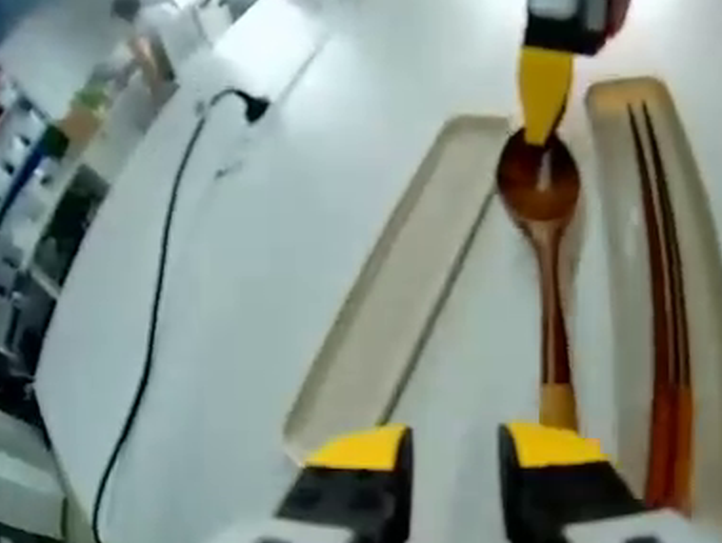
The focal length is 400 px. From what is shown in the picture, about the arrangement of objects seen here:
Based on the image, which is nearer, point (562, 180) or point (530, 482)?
point (530, 482)

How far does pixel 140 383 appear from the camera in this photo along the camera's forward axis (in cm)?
33.2

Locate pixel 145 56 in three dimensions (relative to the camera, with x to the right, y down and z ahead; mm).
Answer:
(-1399, -1225, 1912)

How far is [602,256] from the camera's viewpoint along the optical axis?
0.17 metres

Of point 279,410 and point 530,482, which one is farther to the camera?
point 279,410

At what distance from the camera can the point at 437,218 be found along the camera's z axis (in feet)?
0.77

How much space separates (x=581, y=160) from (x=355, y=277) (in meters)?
0.15

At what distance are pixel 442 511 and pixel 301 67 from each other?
50.9 cm

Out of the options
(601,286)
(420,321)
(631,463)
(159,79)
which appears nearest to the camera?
(631,463)

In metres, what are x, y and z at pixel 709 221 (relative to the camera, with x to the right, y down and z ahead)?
(0.168, -0.023, 0.138)

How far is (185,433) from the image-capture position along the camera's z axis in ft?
0.90

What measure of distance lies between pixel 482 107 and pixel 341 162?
0.12m

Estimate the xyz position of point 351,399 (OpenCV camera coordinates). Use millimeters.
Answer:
(-7, 69, 210)

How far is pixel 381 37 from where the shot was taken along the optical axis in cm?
40.7

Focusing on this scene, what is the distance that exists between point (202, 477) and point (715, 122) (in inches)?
16.25

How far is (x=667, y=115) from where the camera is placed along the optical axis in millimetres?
175

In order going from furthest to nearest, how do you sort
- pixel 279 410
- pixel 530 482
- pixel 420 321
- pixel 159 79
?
pixel 159 79 > pixel 279 410 > pixel 420 321 > pixel 530 482

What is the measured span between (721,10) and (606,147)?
21.8 centimetres

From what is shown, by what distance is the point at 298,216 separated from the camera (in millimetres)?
311

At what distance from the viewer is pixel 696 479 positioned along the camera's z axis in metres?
0.10

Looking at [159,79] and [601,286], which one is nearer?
[601,286]

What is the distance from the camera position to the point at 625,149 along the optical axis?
183mm

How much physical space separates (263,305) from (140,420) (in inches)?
7.48
